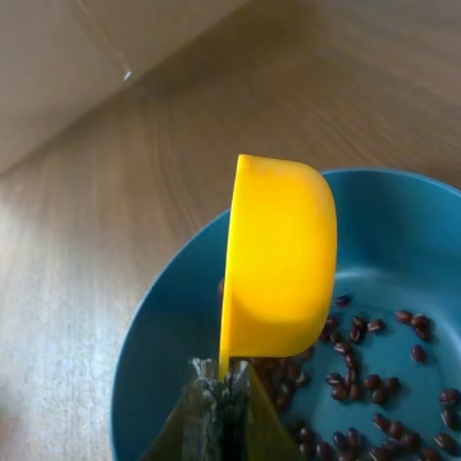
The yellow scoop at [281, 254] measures 2.8 cm across.
